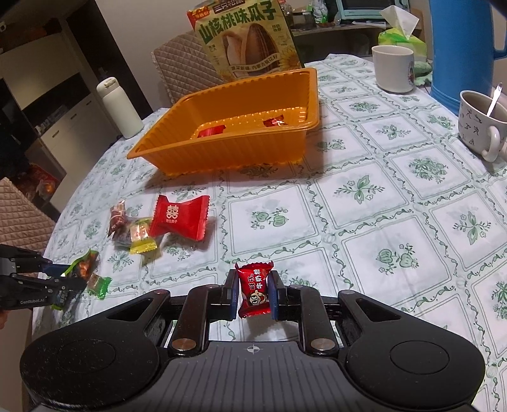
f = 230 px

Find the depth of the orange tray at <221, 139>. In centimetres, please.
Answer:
25.6 cm
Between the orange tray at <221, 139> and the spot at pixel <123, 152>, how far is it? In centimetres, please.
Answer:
40.3 cm
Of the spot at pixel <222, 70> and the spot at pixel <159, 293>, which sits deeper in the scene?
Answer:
the spot at pixel <222, 70>
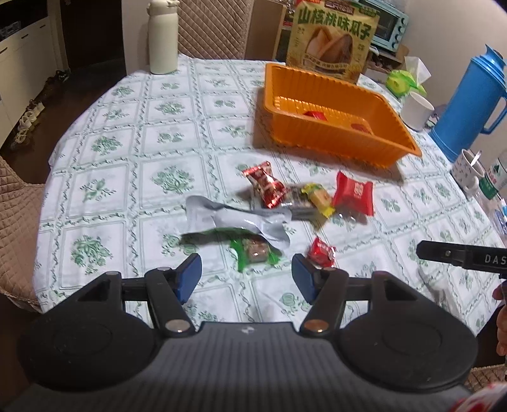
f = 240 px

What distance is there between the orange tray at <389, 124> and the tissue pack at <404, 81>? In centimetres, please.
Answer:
42.3 cm
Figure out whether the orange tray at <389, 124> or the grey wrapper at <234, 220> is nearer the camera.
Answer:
the grey wrapper
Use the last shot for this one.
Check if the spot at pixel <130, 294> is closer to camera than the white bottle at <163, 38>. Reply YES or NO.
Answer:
YES
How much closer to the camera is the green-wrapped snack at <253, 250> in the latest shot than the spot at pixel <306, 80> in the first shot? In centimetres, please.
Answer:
11.7 cm
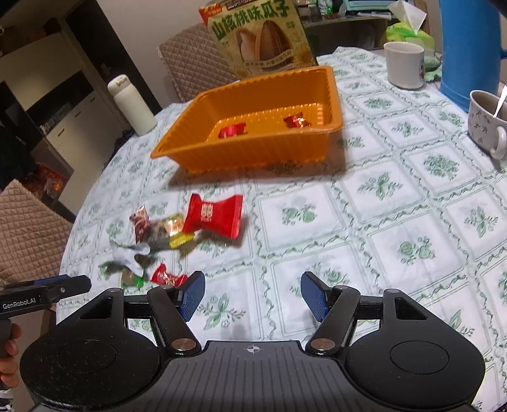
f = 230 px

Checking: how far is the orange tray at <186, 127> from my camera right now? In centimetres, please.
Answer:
39.2 cm
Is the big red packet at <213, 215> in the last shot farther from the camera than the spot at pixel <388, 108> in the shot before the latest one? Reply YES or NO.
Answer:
NO
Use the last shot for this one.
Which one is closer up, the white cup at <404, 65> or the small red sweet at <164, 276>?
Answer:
the small red sweet
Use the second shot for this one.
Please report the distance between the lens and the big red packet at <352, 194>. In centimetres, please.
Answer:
26.6 cm
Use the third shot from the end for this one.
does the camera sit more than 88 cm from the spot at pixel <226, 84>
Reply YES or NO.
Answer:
NO
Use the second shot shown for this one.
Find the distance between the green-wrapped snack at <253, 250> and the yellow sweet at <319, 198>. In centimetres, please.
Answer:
9.6 cm
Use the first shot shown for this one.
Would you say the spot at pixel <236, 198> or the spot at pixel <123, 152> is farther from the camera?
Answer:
the spot at pixel <123, 152>
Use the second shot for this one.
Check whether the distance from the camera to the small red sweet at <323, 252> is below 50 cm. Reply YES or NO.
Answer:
YES
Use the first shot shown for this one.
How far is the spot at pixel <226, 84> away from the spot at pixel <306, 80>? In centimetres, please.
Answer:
15.3 cm
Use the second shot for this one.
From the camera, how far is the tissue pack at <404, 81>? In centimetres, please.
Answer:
60.7 cm
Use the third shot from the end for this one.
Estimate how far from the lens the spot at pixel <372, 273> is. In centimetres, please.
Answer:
17.6 cm
